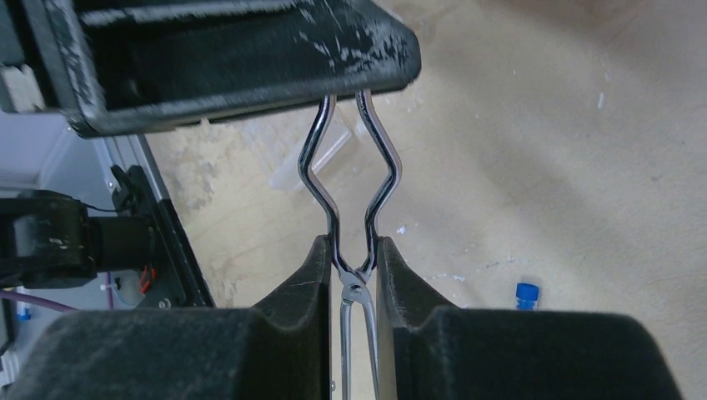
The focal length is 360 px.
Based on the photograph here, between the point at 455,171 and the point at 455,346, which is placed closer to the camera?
the point at 455,346

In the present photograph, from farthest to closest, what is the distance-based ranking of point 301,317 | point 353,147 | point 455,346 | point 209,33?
point 353,147 > point 209,33 > point 301,317 > point 455,346

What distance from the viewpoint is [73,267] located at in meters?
0.342

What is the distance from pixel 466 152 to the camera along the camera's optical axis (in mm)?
252

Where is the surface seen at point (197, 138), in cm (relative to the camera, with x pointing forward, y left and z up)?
(41.0, 18.6, 7.7)

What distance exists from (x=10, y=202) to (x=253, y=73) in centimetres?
36.1

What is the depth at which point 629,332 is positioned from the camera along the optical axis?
0.033 meters

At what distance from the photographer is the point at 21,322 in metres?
0.658

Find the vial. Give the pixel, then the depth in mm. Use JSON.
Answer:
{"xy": [526, 293], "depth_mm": 223}

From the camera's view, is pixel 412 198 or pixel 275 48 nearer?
pixel 275 48

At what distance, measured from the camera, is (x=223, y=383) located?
3.1 cm

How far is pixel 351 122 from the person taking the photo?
0.302 meters

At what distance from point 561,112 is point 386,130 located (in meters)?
0.121

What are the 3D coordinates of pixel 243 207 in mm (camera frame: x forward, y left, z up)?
(367, 118, -1)

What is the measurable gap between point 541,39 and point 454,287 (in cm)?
17.3

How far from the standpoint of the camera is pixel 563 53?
22.2cm

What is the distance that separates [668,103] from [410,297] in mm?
208

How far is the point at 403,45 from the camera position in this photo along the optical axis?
0.310ft
